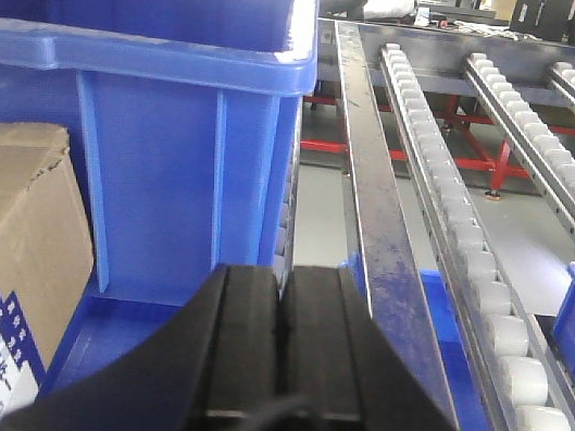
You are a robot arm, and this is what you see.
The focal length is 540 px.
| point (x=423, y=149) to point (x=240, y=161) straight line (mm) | 419 |
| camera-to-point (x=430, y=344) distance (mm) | 311 |
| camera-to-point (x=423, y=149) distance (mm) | 643 |
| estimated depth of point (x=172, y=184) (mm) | 281 |
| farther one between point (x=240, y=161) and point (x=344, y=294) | point (x=240, y=161) |
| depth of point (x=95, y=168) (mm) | 271 |
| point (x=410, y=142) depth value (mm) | 706 |
